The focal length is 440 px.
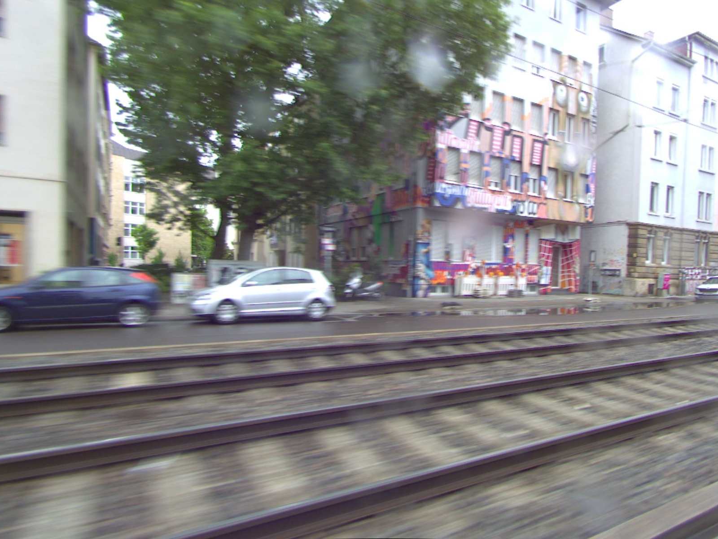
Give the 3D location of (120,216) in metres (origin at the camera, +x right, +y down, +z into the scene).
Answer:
(-41.58, -8.85, 80.12)

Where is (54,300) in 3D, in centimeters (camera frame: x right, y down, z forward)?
(-691, 67, 1054)

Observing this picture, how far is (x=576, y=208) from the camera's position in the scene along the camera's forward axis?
26.0 metres

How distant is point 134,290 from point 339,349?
6.48 metres

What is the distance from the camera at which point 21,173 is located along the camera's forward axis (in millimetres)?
14772

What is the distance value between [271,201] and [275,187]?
13.1ft

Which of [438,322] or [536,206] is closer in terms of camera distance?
[438,322]

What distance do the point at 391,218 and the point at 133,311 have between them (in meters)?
15.3

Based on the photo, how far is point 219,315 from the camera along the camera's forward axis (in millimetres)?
12014

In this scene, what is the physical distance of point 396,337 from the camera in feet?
27.3

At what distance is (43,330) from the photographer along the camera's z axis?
1025cm

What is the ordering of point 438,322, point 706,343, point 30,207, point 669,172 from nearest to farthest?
point 706,343 < point 438,322 < point 30,207 < point 669,172

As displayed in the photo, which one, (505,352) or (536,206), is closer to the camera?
(505,352)

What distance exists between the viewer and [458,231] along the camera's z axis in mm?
23330

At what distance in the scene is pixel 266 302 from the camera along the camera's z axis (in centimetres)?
1268

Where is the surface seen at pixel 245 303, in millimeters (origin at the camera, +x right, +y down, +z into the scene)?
(-3111, 908, 12375)

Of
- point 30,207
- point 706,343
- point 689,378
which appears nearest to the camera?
point 689,378

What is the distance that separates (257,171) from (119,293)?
5723 mm

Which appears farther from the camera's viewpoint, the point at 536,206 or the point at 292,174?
the point at 536,206

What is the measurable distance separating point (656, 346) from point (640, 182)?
22969 mm

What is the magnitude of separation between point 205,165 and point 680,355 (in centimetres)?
1979

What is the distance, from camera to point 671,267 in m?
29.0

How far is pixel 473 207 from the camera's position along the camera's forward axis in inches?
887
